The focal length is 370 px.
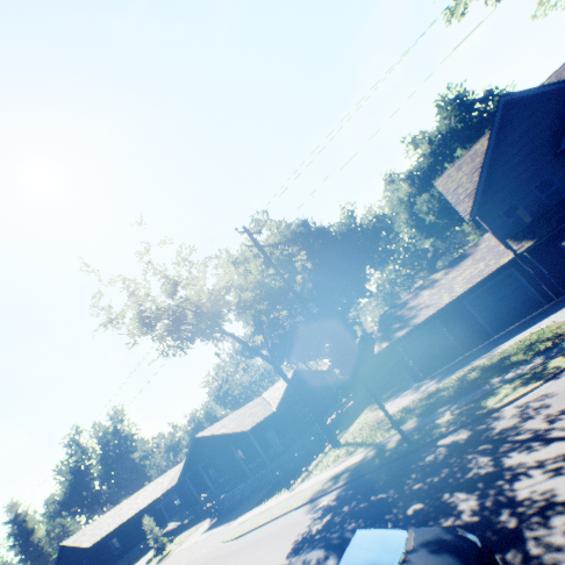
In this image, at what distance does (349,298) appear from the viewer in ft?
193

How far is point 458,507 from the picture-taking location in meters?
8.64

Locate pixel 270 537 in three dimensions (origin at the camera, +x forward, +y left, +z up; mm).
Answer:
(15703, 559, -11494)

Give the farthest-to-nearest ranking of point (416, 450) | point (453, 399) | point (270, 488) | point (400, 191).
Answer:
point (400, 191)
point (270, 488)
point (453, 399)
point (416, 450)

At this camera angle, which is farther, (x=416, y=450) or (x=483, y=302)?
(x=483, y=302)

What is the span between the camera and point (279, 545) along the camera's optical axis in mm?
13953

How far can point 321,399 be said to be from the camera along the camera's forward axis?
39005 mm

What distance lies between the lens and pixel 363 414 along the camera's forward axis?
1192 inches

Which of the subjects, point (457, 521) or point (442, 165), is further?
point (442, 165)

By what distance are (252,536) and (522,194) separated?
24.6m

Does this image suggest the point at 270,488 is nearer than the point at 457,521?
No

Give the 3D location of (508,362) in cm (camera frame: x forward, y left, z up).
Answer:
(1721, -1022, -371)

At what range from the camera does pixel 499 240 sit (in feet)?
79.3

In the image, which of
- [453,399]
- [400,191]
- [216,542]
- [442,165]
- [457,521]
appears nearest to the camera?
[457,521]

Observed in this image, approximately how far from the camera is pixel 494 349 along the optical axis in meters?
21.4

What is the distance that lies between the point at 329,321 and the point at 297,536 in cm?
4081

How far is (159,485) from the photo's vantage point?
51430 millimetres

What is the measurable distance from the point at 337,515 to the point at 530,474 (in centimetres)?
740

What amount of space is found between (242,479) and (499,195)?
31.5 metres

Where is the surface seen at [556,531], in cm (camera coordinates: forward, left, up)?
(612, -457, -420)

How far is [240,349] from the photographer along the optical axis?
55.1m

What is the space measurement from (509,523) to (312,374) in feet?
113

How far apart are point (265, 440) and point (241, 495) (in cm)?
606
